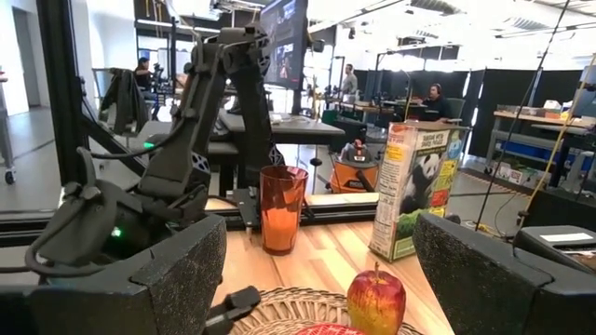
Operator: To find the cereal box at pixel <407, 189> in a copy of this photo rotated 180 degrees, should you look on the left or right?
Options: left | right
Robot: left
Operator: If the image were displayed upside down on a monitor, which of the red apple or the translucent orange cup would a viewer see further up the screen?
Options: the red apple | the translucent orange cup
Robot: the red apple
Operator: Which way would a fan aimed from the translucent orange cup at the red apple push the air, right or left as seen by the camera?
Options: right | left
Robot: right
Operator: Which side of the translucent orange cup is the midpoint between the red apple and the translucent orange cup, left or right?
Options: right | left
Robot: right
